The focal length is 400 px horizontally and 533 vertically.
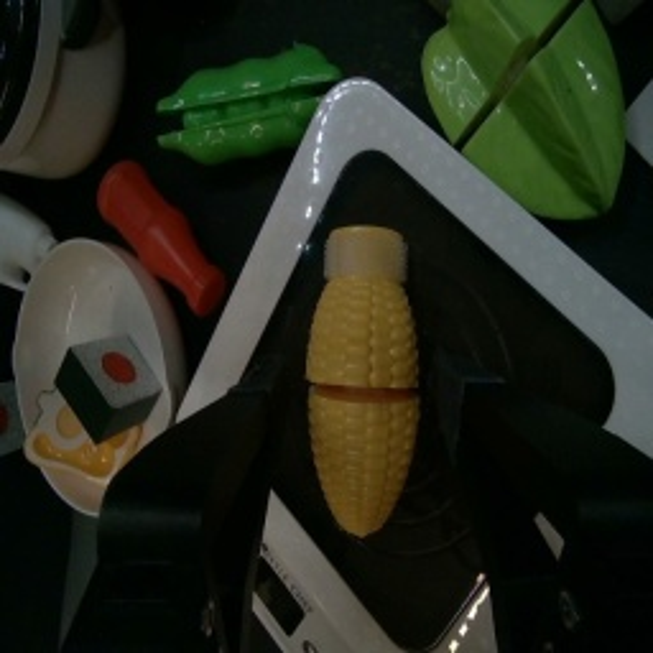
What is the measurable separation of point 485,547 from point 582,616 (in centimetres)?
3.7

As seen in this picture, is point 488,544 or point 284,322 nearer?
point 488,544

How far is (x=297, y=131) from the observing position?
0.180 metres

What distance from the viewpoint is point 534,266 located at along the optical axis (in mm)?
130

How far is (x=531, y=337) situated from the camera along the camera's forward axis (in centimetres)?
13.1

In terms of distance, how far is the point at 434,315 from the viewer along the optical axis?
5.61 inches

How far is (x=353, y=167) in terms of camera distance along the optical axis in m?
0.151

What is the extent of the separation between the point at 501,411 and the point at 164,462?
77 millimetres

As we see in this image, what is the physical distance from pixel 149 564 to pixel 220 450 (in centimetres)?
2.1

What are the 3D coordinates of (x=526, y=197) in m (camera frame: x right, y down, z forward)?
(0.071, -0.034, 0.140)

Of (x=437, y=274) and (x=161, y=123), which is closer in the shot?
(x=437, y=274)

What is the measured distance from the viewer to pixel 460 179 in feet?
0.450

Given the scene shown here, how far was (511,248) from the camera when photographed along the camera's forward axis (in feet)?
0.433

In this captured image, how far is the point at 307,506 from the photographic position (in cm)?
15.9

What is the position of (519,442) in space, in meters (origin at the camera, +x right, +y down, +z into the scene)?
(0.042, 0.019, 0.086)

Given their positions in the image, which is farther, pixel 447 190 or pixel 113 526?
pixel 447 190

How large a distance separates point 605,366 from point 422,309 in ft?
0.191

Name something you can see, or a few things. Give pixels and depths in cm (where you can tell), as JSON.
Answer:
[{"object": "small white dish", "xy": [65, 307]}, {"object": "corn", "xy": [363, 383]}, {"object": "red chili", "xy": [167, 230]}, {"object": "halved green vegetable", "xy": [536, 90]}, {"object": "green pepper", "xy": [243, 90]}, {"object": "white-rimmed stove", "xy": [511, 281], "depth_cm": 13.3}]
